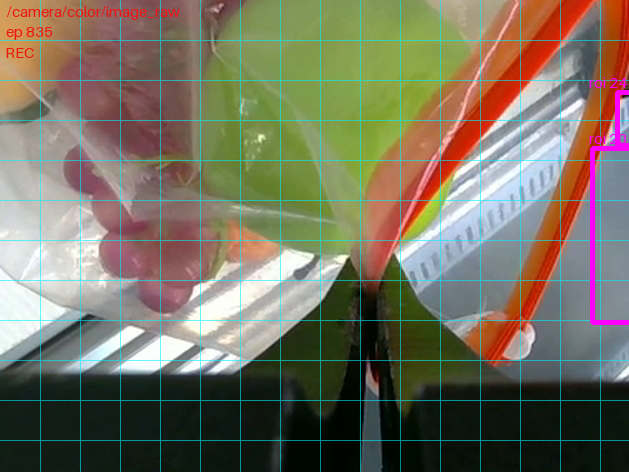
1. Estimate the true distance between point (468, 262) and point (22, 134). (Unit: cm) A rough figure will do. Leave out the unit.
33
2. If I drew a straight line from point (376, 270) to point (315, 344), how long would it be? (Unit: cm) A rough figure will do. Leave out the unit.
3
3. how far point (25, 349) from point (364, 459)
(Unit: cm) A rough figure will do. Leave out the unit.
28
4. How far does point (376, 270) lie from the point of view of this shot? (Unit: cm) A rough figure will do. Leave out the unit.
12
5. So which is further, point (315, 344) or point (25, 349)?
point (25, 349)
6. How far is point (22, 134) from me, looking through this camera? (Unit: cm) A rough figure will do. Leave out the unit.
26
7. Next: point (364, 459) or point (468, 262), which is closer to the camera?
point (364, 459)
